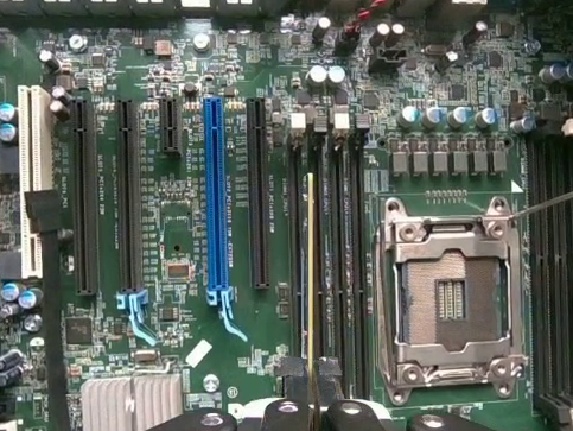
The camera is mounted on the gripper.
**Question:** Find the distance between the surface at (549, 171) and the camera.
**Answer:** ~24.2 cm.

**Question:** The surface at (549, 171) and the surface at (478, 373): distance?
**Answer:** ~10.9 cm.

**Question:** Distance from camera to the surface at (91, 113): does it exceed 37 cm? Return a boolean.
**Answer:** False

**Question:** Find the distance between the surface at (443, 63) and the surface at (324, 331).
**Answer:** ~14.6 cm.

